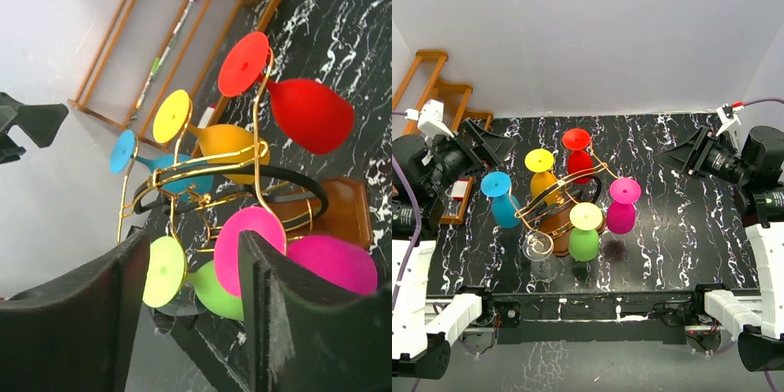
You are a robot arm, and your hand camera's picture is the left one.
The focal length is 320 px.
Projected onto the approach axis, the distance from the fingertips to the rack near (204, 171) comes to 15 centimeters.
